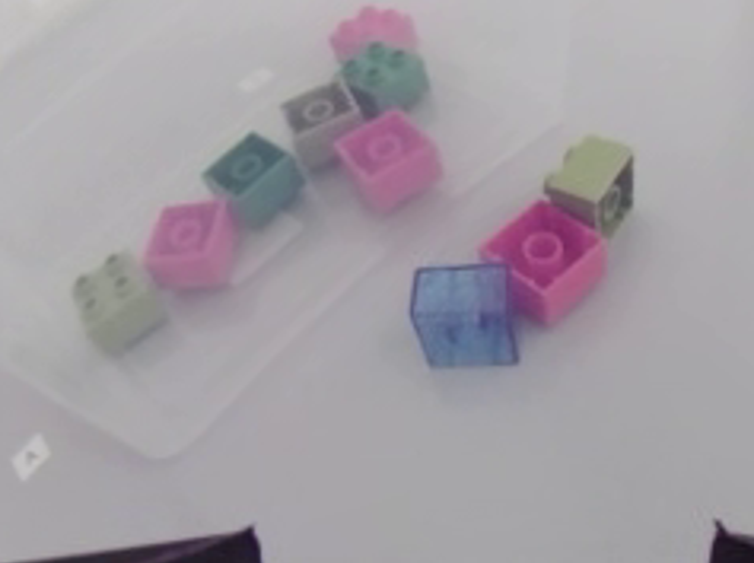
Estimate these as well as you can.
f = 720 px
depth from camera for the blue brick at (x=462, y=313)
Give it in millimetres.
226
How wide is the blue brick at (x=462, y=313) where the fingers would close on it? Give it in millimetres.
33
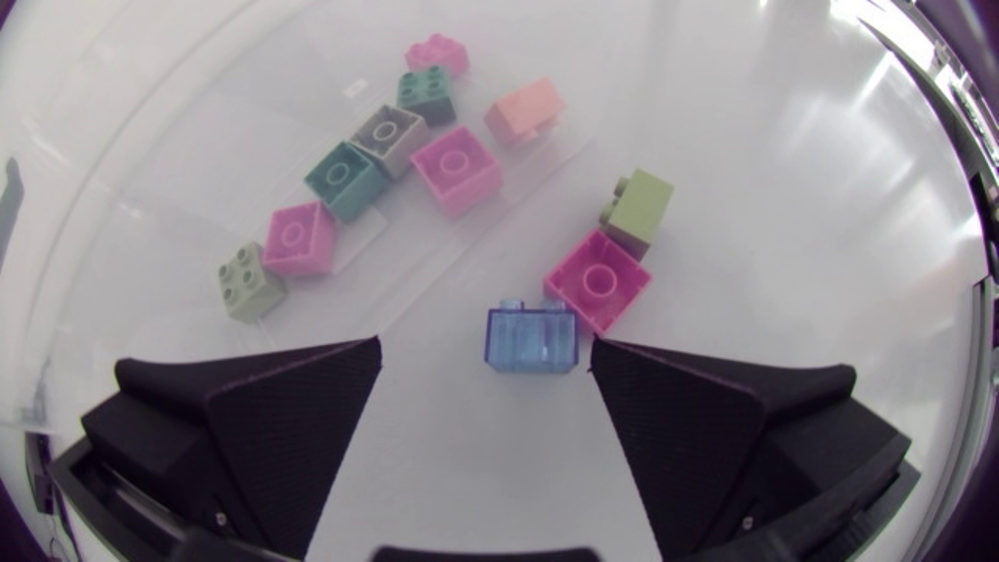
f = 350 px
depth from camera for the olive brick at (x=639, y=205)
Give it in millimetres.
129
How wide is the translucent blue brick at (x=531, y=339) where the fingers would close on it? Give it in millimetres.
22
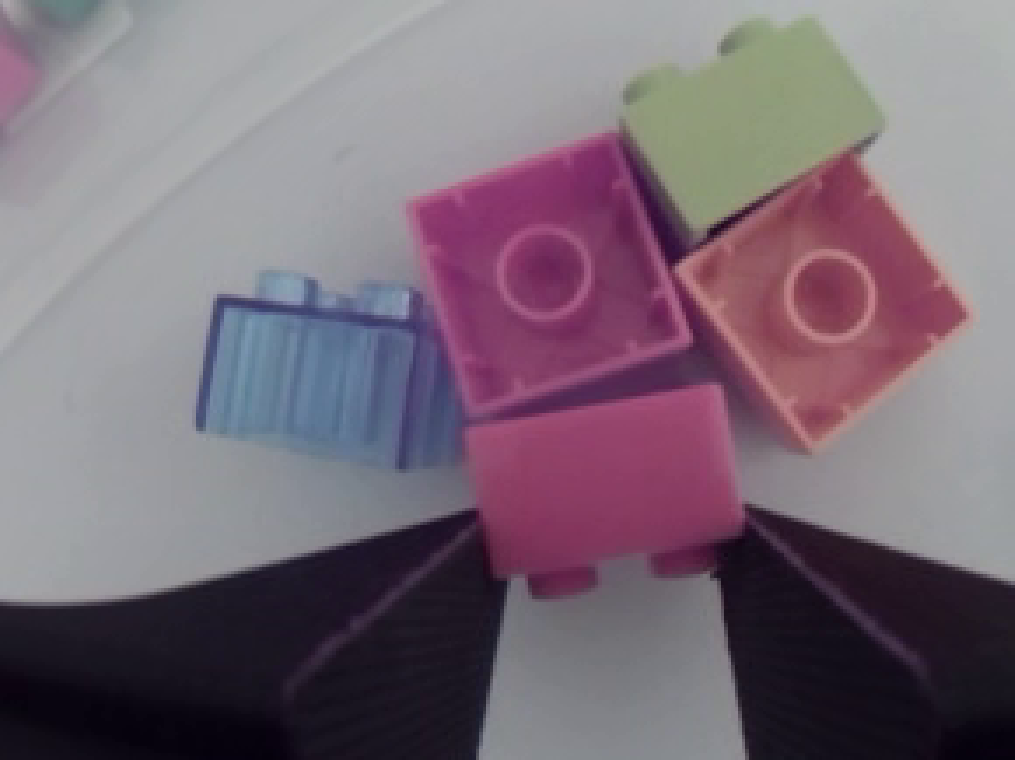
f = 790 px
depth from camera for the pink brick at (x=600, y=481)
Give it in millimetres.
88
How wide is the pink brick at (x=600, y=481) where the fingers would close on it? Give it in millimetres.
18
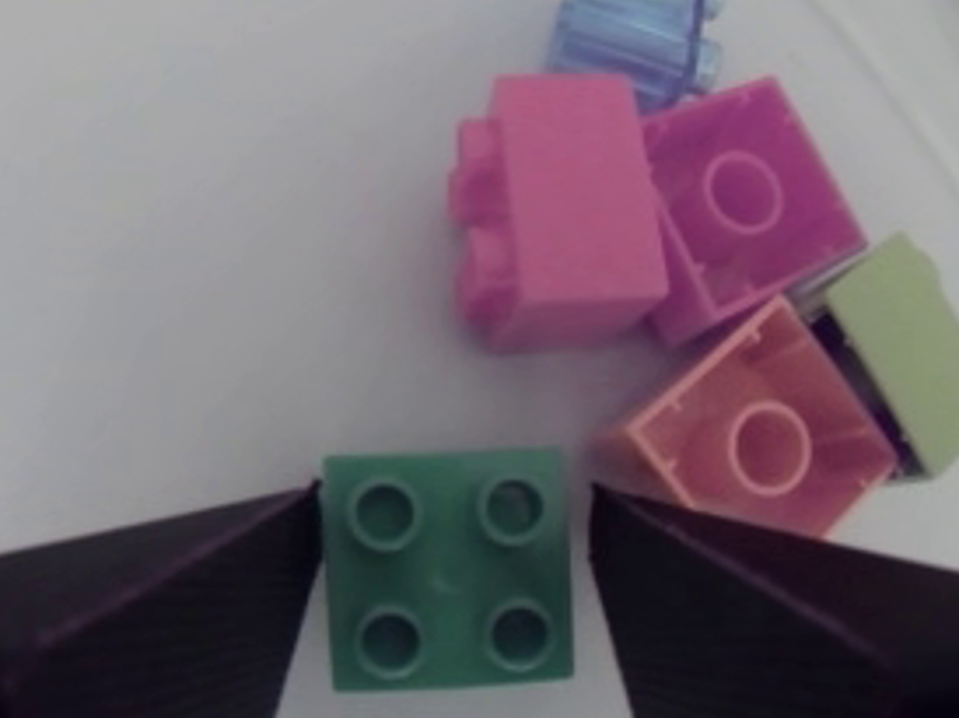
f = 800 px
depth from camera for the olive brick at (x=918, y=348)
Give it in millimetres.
100
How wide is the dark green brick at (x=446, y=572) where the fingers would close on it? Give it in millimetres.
31
